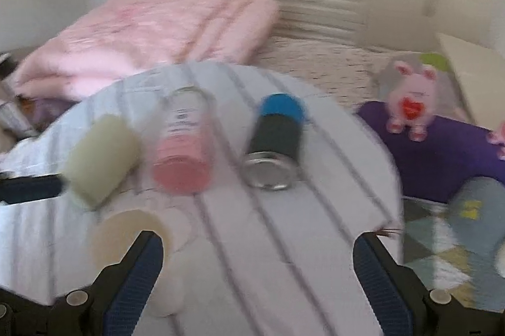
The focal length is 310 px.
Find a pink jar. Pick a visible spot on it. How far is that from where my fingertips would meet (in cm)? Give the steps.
Where the fingertips would meet: at (258, 242), depth ≈ 12.9 cm
Pink jar: at (183, 152), depth ≈ 31.5 cm
Ahead = object depth − fingertip depth = 31.5 − 12.9 = 18.6 cm
Right of the fingertips ≈ -7.7 cm
Down from the fingertips ≈ -4.3 cm
Straight-line distance = √(ahead² + right² + down²) = √(18.6² + (-7.7)² + (-4.3)²) = 20.6 cm
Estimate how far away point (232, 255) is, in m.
0.296
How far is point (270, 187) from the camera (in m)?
0.345
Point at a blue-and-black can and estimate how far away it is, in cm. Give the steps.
Position in the image: (271, 161)
Edges: (250, 138), (300, 143)
Apparent span = √((300 − 250)² + (143 − 138)²) = 50 px
True span ≈ 5.6 cm
Depth = focal length × true span / apparent span = 310 × 5.6 / 50 = 34.7 cm
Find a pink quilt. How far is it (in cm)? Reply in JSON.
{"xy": [144, 29], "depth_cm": 110.4}
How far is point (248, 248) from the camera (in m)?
0.302
